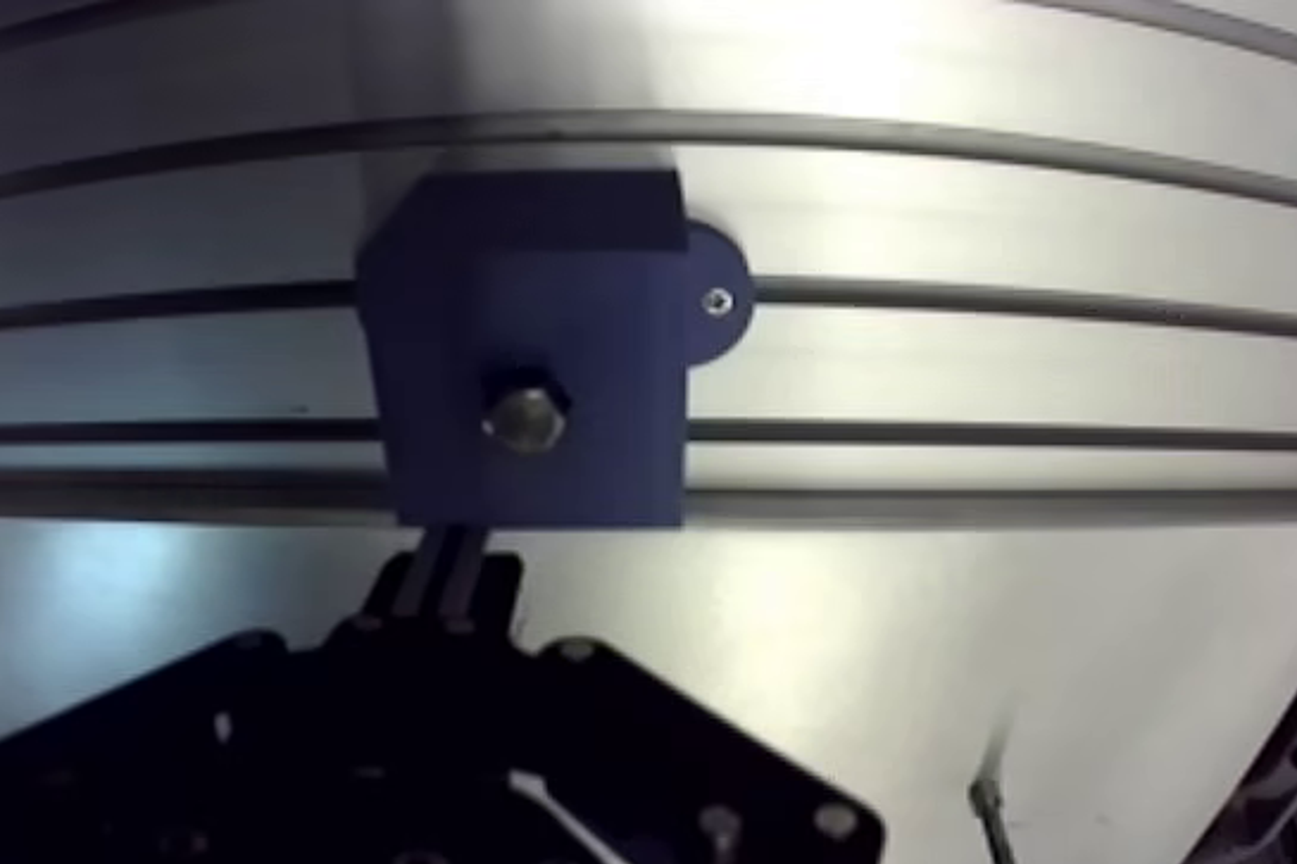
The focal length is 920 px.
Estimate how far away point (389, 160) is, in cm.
24.8
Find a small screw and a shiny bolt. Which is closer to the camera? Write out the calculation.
Small screw: at (719, 298), depth ≈ 26.4 cm
Shiny bolt: at (524, 420), depth ≈ 20.4 cm
Depths: 20.4 < 26.4
Closer to the camera: shiny bolt
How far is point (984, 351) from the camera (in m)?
0.277
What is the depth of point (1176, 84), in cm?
22.4
